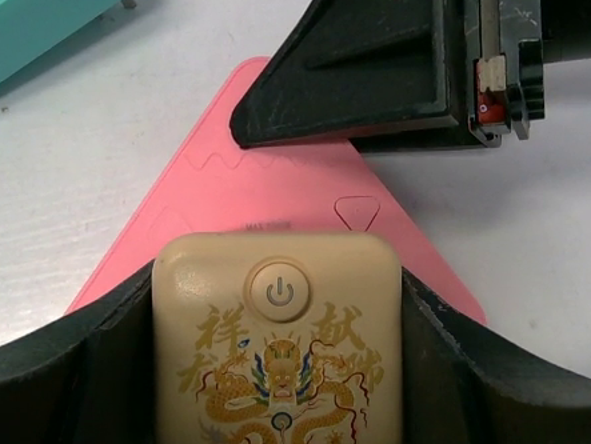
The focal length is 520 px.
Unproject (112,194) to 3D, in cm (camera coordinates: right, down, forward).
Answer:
(-7.6, -1.2, 22.0)

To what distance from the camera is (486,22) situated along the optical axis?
142 mm

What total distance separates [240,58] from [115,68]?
0.057 meters

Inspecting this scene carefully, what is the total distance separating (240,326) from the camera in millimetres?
120

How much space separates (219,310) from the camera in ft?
0.394

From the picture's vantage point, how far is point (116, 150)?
8.89 inches

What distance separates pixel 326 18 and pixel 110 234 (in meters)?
0.122

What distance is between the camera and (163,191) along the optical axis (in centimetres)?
18.4

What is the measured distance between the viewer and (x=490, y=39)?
14.1 cm

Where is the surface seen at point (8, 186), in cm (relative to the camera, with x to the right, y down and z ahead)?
(-11.9, -1.5, 21.8)

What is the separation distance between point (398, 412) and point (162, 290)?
0.200 ft

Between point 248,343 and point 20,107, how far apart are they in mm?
174

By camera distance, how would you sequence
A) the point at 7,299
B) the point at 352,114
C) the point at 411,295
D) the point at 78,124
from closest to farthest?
the point at 411,295 → the point at 352,114 → the point at 7,299 → the point at 78,124

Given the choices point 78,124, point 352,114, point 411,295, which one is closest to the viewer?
point 411,295

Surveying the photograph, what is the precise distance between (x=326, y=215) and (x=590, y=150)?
14.5 centimetres

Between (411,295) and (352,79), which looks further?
(352,79)

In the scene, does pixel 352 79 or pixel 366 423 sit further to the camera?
pixel 352 79

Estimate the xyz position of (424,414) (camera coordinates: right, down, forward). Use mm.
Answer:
(26, 39, 105)

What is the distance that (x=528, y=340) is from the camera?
0.210 metres

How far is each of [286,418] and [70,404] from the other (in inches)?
1.99

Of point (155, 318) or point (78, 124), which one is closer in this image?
point (155, 318)

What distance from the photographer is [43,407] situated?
7.4cm

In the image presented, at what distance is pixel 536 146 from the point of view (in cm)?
23.8
